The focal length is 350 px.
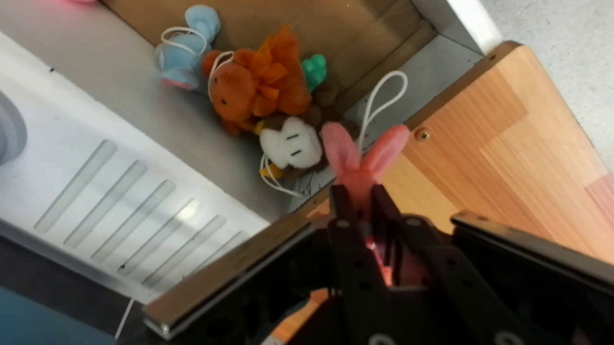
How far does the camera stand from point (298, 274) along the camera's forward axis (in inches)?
4.29

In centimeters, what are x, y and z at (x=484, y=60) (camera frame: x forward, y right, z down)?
(17.2, 8.7, -5.5)

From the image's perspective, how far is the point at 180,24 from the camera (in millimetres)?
228

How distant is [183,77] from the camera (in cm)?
20.2

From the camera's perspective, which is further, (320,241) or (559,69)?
(559,69)

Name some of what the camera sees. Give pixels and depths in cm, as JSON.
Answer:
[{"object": "blue toy", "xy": [177, 60], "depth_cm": 21.4}, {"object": "white-faced toy", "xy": [292, 143], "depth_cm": 20.5}, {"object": "doll", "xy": [359, 179], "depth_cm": 16.1}, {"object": "orange toy", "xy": [268, 86], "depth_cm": 20.3}]

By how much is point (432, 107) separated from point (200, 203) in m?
0.133

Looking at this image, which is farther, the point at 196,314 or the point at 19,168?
the point at 19,168

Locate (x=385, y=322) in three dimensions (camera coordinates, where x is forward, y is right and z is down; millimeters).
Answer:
(77, 17, 33)

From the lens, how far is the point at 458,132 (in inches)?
7.09

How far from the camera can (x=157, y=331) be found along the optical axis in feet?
0.253

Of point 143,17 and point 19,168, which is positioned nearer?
point 19,168

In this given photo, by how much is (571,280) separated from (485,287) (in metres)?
0.027

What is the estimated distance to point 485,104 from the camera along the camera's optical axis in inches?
6.79

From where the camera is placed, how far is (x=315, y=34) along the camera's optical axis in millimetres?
241

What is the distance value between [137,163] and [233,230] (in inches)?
2.50

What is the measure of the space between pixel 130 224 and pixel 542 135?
22.7 cm

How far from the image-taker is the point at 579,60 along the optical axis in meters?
0.809
